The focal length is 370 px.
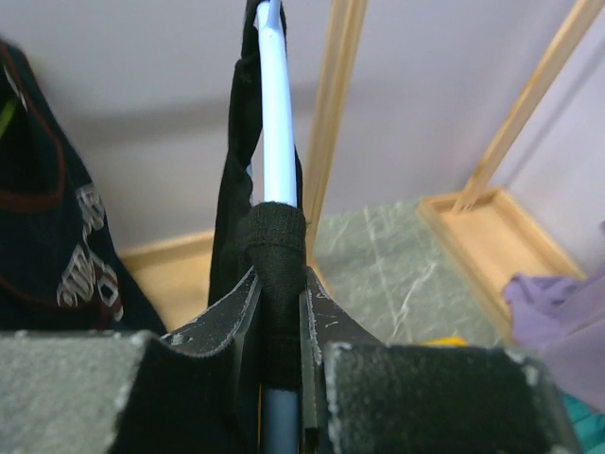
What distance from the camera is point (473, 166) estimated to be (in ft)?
3.055

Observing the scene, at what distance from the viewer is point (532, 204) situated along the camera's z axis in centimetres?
87.4

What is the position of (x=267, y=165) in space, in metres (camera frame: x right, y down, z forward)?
(-0.012, -0.023, 0.135)

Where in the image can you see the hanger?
[272,113]

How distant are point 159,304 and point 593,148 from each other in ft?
2.912

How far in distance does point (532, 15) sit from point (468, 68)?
0.423 feet

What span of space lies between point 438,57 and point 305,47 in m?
0.255

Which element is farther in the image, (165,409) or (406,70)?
(406,70)

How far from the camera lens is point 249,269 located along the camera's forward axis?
0.130 meters

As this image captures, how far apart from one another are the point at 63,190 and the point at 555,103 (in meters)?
0.906

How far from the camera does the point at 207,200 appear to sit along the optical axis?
72.5 centimetres

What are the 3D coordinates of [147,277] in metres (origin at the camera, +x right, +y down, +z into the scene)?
(-0.293, 0.092, 0.705)

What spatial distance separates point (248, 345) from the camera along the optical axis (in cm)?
8.2

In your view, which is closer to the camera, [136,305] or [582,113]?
[136,305]

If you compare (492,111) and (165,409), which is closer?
(165,409)

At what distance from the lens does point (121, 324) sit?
513mm

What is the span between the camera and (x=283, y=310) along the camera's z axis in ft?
0.379

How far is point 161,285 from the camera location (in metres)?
0.697
